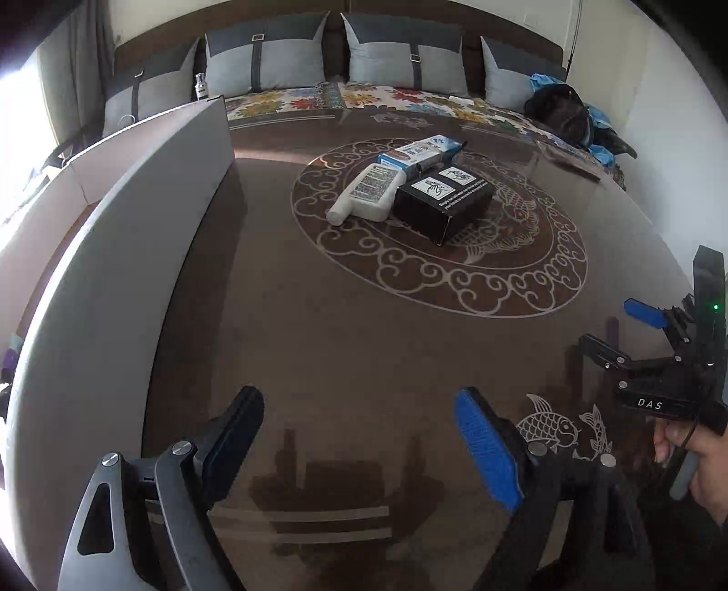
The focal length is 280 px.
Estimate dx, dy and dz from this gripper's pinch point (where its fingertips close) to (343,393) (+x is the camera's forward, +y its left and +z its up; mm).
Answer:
(28, 8, -10)

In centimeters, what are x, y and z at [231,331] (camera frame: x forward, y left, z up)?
(17.7, 8.5, -1.1)

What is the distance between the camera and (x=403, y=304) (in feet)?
0.637

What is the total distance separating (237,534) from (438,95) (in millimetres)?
1365

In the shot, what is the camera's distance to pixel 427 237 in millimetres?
234

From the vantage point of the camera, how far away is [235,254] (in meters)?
0.216

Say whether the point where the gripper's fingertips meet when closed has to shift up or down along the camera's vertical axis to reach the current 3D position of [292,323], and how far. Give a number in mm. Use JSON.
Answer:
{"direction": "up", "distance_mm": 29}

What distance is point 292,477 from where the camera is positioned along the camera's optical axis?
0.130m

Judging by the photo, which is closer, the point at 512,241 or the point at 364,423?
the point at 364,423

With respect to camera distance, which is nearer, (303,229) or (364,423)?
(364,423)

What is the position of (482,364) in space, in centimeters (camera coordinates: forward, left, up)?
(17.1, -8.4, -3.2)

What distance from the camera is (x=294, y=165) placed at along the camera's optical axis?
0.991 feet

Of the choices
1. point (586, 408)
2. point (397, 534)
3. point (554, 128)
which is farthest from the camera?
point (554, 128)

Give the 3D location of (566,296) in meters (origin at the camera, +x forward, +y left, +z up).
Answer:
(0.209, -0.196, 0.018)

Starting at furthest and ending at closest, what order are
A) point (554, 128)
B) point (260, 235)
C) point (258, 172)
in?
point (554, 128) → point (258, 172) → point (260, 235)

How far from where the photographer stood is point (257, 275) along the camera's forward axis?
0.669ft

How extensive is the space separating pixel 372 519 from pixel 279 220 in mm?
242

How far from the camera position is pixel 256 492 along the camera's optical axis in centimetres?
12.3

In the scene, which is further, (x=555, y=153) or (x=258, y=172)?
(x=555, y=153)

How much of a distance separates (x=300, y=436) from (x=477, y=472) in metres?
0.104

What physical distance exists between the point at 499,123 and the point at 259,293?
40.40 inches

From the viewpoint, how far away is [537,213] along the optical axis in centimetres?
28.0

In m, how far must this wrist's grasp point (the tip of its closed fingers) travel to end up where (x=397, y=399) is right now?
0.039

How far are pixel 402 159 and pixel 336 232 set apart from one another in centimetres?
12.9

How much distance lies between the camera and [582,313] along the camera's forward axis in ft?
0.653

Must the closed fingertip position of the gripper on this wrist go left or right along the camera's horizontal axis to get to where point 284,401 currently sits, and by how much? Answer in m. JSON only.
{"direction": "left", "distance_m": 0.042}

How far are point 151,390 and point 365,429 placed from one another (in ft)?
0.474
